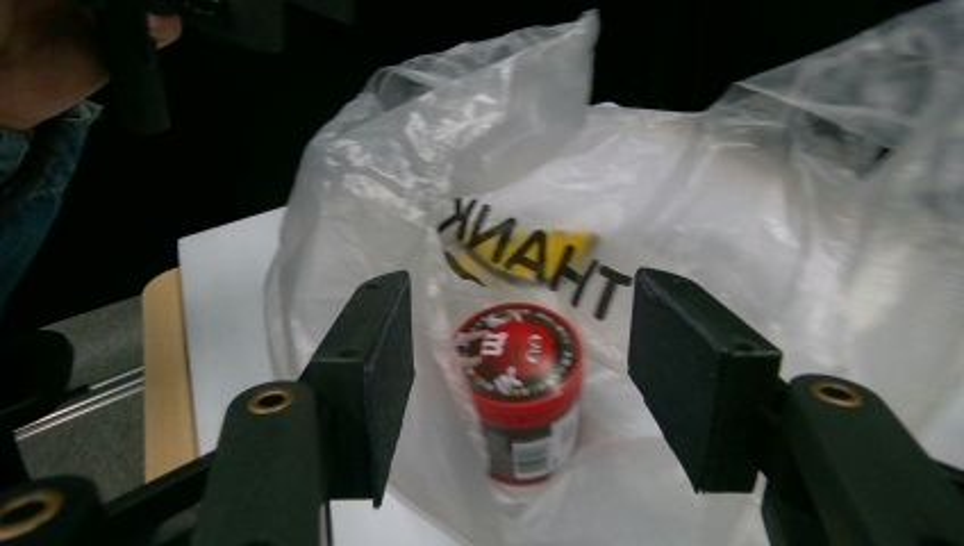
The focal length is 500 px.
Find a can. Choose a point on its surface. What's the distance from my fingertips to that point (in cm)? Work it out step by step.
Where the fingertips would meet: at (520, 301), depth ≈ 11.2 cm
Can: at (517, 340), depth ≈ 23.4 cm
Forward = object depth − fingertip depth = 23.4 − 11.2 = 12.2 cm
Right of the fingertips ≈ 0.8 cm
Down from the fingertips ≈ 2.5 cm
Total distance = √(forward² + right² + down²) = √(12.2² + 0.8² + 2.5²) = 12.5 cm
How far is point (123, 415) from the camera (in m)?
1.124
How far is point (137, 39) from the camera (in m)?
0.235
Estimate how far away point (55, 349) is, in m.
0.368
